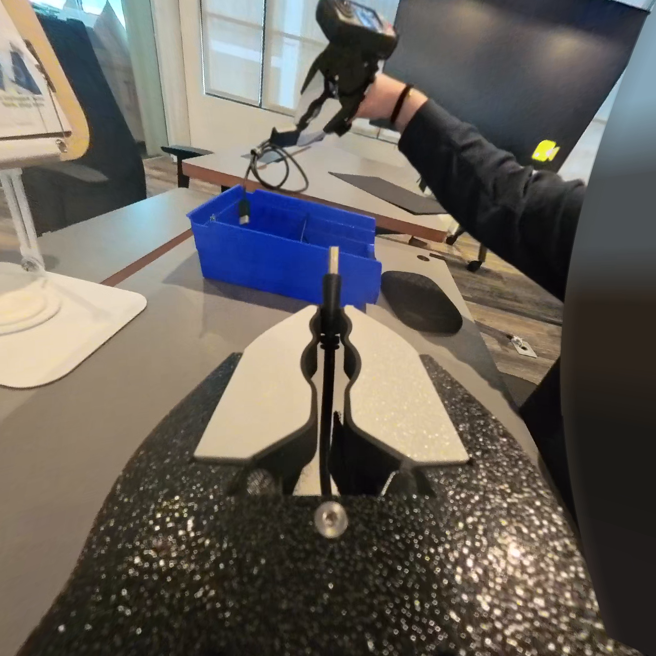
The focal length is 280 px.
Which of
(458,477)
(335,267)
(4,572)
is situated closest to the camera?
(458,477)

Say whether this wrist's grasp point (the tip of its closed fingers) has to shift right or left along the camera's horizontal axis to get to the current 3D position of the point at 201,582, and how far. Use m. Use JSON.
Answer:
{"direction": "left", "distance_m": 0.020}

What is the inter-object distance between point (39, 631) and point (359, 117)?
1.819 ft

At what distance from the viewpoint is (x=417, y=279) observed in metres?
0.57

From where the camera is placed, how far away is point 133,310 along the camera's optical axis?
35.6cm

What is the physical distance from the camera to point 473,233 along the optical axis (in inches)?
16.11

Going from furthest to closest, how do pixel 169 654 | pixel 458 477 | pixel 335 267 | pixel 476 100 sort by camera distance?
pixel 476 100
pixel 335 267
pixel 458 477
pixel 169 654

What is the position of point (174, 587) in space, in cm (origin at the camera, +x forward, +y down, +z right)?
(4.2, 3.9, -2.3)

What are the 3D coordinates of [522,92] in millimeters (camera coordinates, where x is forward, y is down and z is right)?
(2071, -1775, 1464)

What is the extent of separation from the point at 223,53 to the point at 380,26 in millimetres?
4185

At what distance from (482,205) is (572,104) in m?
2.81

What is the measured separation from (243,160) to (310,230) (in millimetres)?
550

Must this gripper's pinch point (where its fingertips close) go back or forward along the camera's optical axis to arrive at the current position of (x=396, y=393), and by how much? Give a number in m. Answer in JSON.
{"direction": "back", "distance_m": 0.064}

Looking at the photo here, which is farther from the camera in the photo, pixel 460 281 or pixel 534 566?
pixel 460 281

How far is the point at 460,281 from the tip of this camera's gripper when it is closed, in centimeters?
263.2

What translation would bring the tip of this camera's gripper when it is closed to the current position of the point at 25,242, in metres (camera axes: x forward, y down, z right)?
(0.192, -0.096, -0.371)

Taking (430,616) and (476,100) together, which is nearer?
(430,616)

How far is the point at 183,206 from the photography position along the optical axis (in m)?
0.66

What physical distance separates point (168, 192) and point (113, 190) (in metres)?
0.53

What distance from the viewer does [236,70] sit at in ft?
10.67

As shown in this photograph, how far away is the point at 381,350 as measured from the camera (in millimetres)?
97

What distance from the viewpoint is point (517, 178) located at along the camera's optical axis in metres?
0.36

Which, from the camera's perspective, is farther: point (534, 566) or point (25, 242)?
point (25, 242)

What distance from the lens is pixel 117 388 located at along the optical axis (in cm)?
27.3

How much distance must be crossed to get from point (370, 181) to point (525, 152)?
2112 millimetres

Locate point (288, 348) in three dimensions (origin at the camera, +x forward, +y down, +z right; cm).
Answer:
(9.8, 0.7, -1.4)

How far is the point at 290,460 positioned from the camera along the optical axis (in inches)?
2.77
